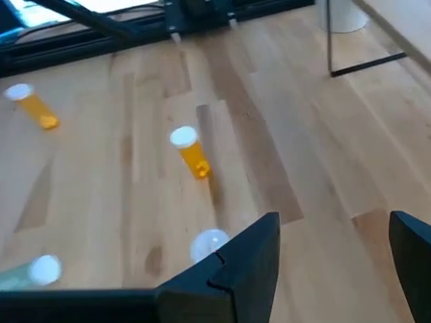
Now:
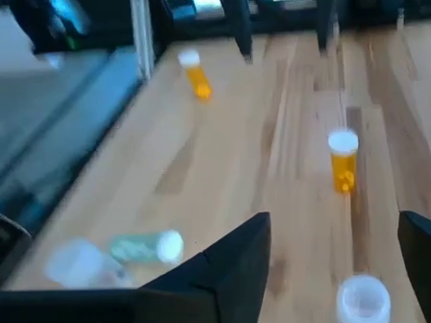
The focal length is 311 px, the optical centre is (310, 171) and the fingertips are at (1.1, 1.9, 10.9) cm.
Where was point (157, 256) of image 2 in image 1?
[34, 283]
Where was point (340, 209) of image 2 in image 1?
[200, 193]
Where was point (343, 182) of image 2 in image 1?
[200, 169]
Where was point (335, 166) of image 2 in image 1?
[188, 159]
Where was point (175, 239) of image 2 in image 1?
[51, 263]
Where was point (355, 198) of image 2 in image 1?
[212, 180]
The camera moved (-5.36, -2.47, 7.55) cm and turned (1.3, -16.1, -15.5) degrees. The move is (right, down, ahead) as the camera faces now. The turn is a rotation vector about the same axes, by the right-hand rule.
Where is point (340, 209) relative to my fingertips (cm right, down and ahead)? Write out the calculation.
In image 1: (200, 193)
Lens distortion: small
Without the rotation = (200, 193) rotated by (-1.3, 16.1, 15.5) degrees = (288, 181)
Shift in x = 288 - 340 = -52 px
Pixels from centre = 288 - 310 = -22 px
Depth = (focal length * move right - pixels from centre * move ahead) / shift = (311 * (-5.36) - (-22) * 7.55) / (-52) = (-1666.96 - (-166.1)) / (-52) = -1500.86 / (-52) = 28.9 cm
Right of the camera = (x - centre x) * depth / focal length = (340 - 310) * 28.9 / 311 = 2.8 cm
Down from the camera = (y - centre y) * depth / focal length = (209 - 171) * 28.9 / 311 = 3.5 cm
From the fingertips = (right, down, depth) - fingertips = (2.8, 3.5, 28.9) - (1.1, 1.9, 10.9) = (1.7, 1.6, 18.0) cm
Between the fingers? no
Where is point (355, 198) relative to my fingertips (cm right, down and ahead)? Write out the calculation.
In image 1: (212, 180)
Lens distortion: small
Without the rotation = (212, 180) rotated by (-1.3, 16.1, 15.5) degrees = (302, 173)
Shift in x = 302 - 355 = -53 px
Pixels from centre = 302 - 310 = -8 px
Depth = (focal length * move right - pixels from centre * move ahead) / shift = (311 * (-5.36) - (-8) * 7.55) / (-53) = (-1666.96 - (-60.4)) / (-53) = -1606.56 / (-53) = 30.3 cm
Right of the camera = (x - centre x) * depth / focal length = (355 - 310) * 30.3 / 311 = 4.4 cm
Down from the camera = (y - centre y) * depth / focal length = (198 - 171) * 30.3 / 311 = 2.6 cm
From the fingertips = (right, down, depth) - fingertips = (4.4, 2.6, 30.3) - (1.1, 1.9, 10.9) = (3.3, 0.7, 19.4) cm
Between the fingers? no
